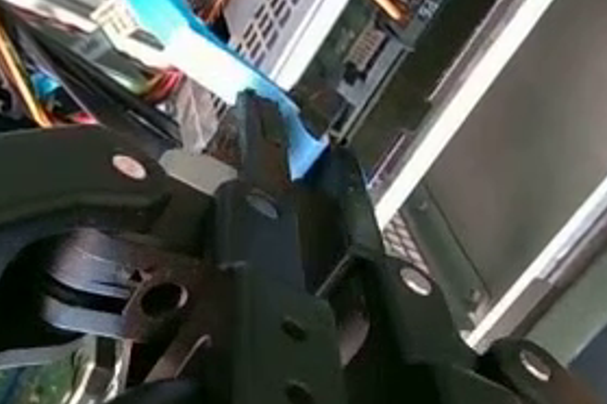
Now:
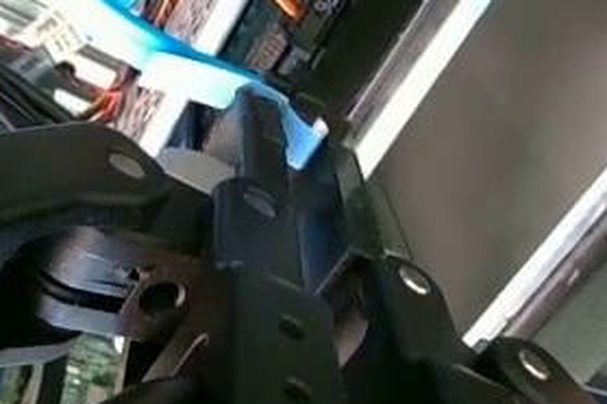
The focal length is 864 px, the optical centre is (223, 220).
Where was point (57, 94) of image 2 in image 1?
[116, 73]
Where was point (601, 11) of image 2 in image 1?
out of view
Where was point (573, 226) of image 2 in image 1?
out of view
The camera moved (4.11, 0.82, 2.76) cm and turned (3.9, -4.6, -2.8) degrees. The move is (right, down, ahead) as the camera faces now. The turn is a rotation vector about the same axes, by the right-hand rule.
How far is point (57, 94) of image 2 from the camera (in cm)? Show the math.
Match in image 1: (116, 73)
Lens distortion: small
With the camera's turn undone = (116, 73) rotated by (-3.9, 4.6, 2.8) degrees = (192, 130)
Parallax in x = 192 - 57 = 135 px
Pixels from centre = 192 - 223 = -31 px
Depth = (focal length × move right - pixels from centre × move ahead) / parallax = (864 × 4.11 - (-31) × 2.76) / 135 = (3551.04 - (-85.56)) / 135 = 3636.6 / 135 = 26.9 cm
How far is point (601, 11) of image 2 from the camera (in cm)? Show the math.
Match in image 1: out of view, so can't triangulate
Depth by eye ≈ 22.1 cm
